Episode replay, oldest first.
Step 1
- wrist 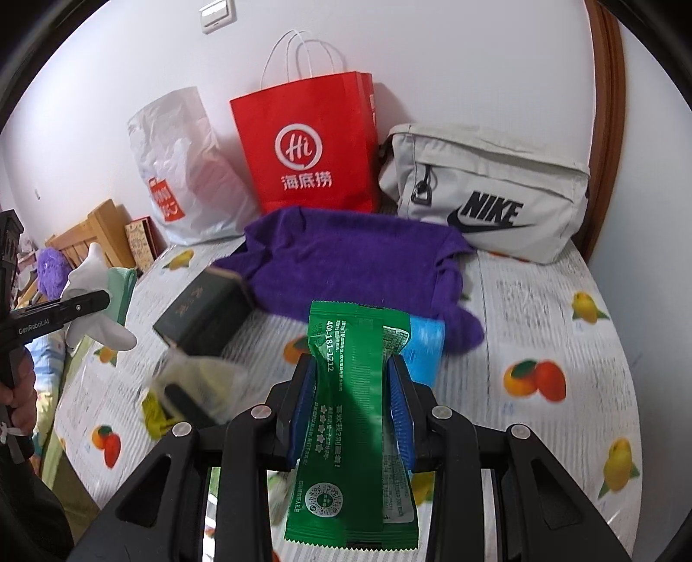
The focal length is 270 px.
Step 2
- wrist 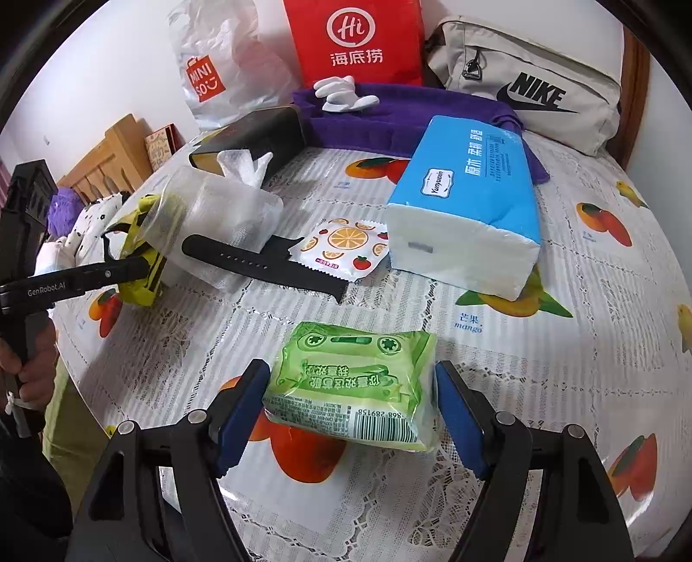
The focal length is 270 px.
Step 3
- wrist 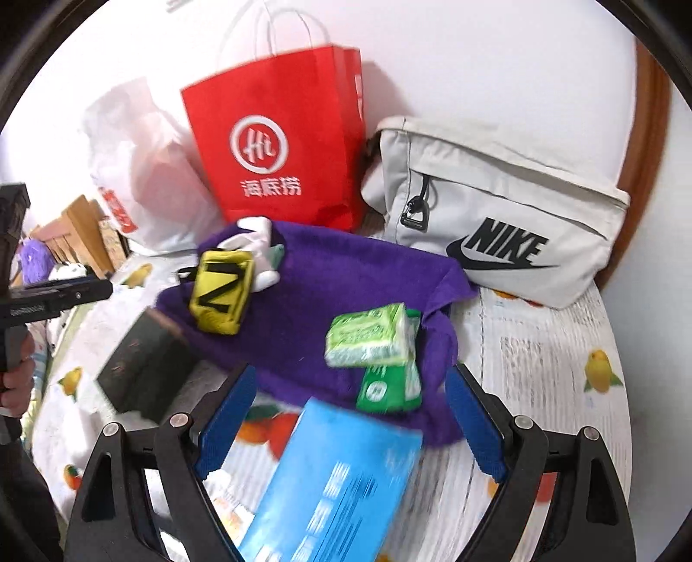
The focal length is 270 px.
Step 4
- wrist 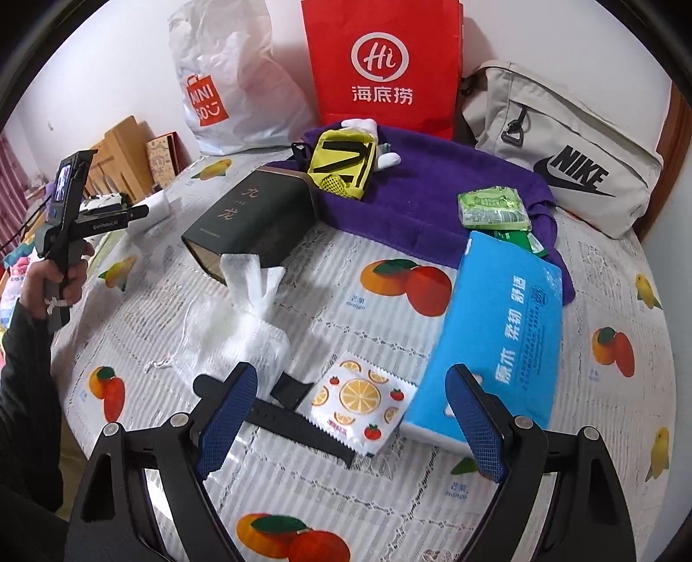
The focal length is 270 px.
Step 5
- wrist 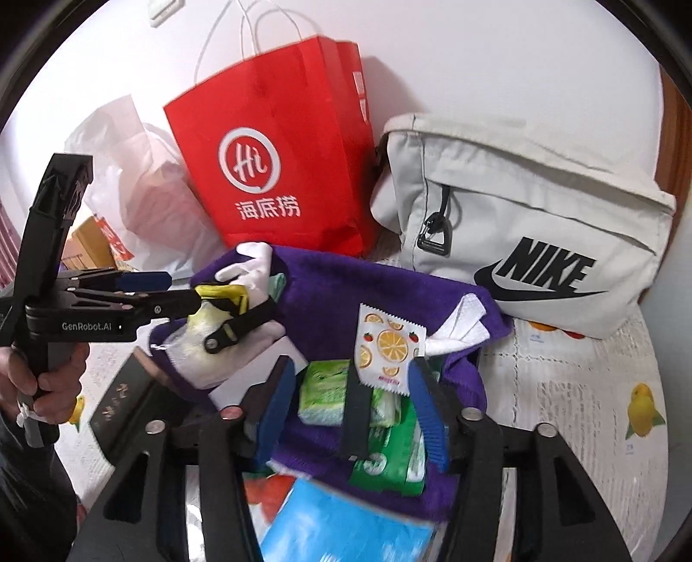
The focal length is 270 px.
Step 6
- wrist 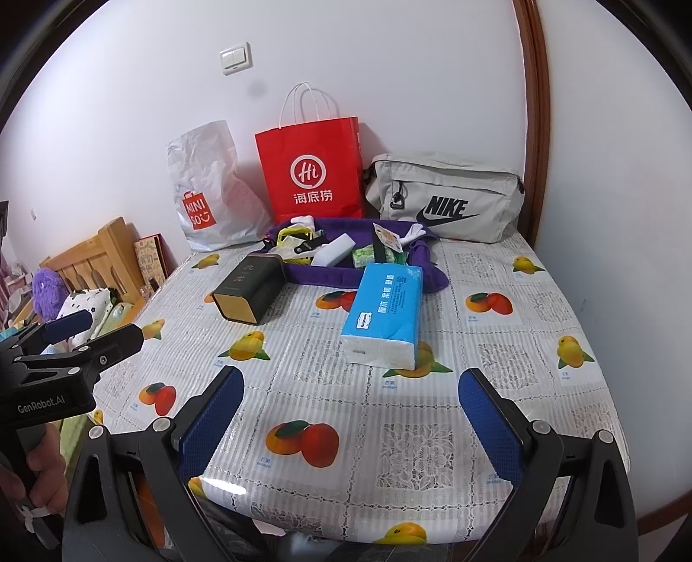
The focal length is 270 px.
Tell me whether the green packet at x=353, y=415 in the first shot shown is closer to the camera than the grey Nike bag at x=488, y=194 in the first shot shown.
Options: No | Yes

Yes

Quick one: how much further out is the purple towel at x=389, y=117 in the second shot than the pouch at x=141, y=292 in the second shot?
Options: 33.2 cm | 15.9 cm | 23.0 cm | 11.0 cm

15.9 cm

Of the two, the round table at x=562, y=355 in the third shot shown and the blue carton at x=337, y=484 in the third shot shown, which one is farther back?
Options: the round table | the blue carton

the round table

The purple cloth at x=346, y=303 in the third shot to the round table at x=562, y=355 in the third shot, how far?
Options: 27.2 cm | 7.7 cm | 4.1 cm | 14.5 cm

27.2 cm

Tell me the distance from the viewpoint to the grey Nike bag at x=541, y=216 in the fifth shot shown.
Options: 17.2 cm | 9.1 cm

17.2 cm

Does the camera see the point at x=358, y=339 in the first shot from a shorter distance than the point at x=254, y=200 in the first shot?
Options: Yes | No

Yes

